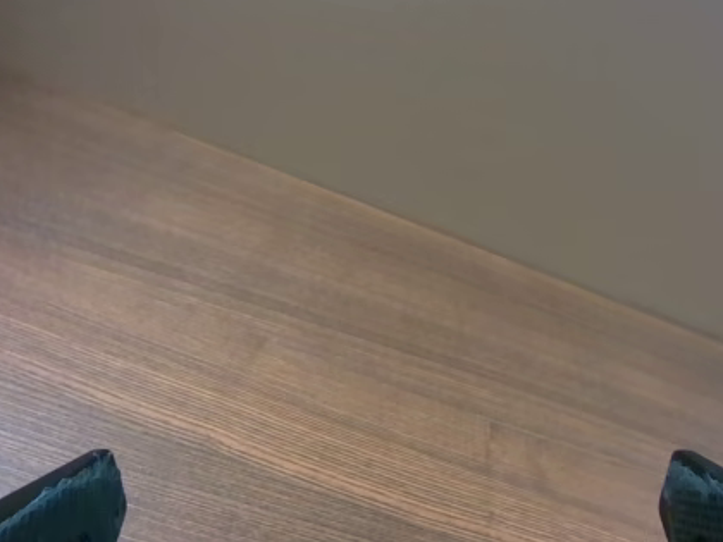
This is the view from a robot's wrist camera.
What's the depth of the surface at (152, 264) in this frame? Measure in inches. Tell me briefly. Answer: Looks like 16.2 inches.
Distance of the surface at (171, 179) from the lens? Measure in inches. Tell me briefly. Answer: The depth is 20.7 inches.
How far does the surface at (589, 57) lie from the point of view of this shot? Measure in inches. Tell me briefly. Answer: Estimated at 20.0 inches.
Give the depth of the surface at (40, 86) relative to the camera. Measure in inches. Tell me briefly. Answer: Approximately 23.7 inches.
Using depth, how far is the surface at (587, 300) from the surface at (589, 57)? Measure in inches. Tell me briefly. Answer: Best guess: 9.9 inches.
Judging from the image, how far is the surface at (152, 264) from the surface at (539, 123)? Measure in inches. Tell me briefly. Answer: About 15.0 inches.
